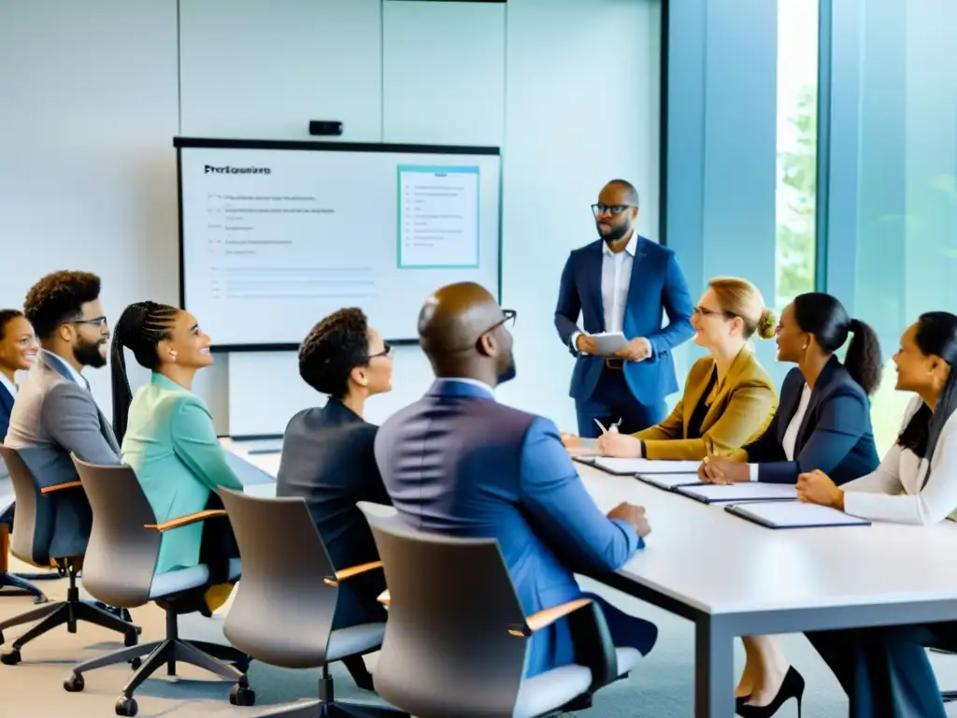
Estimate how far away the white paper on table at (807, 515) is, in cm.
326.0
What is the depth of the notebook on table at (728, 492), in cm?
362.1
